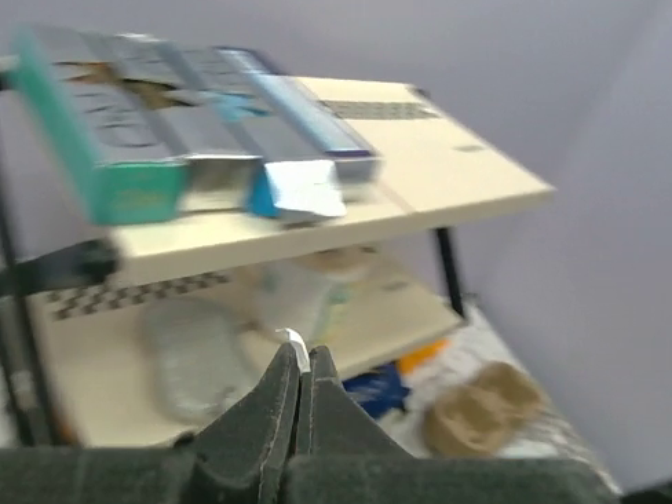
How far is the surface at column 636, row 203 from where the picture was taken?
0.892 m.

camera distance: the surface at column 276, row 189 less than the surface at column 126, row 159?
No.

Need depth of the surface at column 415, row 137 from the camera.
0.561 m.

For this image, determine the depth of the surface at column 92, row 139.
0.277 m.

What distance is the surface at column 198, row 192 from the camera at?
0.313 m.

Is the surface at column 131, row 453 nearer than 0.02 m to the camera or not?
No.

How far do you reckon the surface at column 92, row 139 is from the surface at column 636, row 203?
0.872 m.

